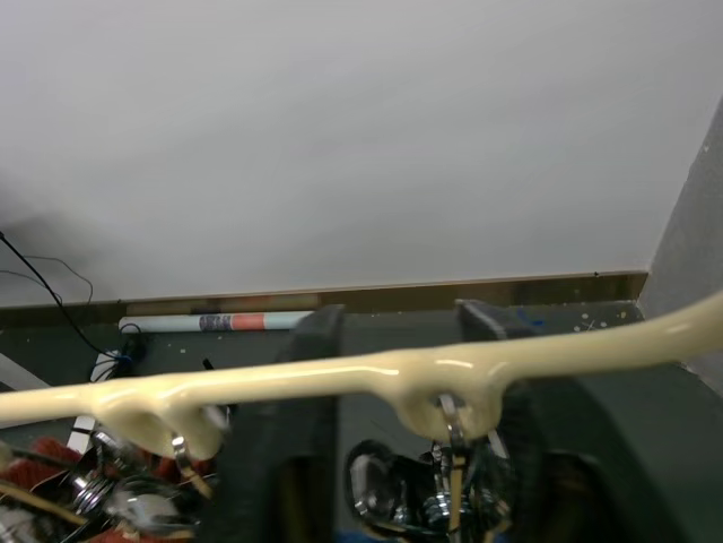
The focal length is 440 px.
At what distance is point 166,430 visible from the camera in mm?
76

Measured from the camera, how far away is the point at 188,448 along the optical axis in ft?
0.249

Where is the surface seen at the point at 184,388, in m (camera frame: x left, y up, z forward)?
(0.028, -0.019, 0.068)

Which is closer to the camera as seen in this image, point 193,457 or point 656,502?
point 656,502

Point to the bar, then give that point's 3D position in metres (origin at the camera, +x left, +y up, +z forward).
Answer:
[374,372], at (-0.002, -0.016, 0.067)

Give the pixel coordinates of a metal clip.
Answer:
(449, 497)

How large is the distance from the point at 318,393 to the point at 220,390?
15 mm

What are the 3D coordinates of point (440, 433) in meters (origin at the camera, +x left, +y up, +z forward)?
(-0.013, -0.027, 0.073)

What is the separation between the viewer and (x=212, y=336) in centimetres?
114.0

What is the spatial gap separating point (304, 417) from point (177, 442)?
29 mm

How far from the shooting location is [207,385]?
66 millimetres

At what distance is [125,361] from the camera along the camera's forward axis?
1093 mm

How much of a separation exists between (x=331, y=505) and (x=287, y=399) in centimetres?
1.7

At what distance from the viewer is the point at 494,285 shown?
3.443 feet

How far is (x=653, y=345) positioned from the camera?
0.068 metres

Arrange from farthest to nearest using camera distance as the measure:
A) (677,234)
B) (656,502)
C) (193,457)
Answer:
(677,234)
(193,457)
(656,502)

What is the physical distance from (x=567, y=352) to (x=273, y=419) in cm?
4.5

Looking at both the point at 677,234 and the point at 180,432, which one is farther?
the point at 677,234

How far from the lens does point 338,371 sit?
6.6cm
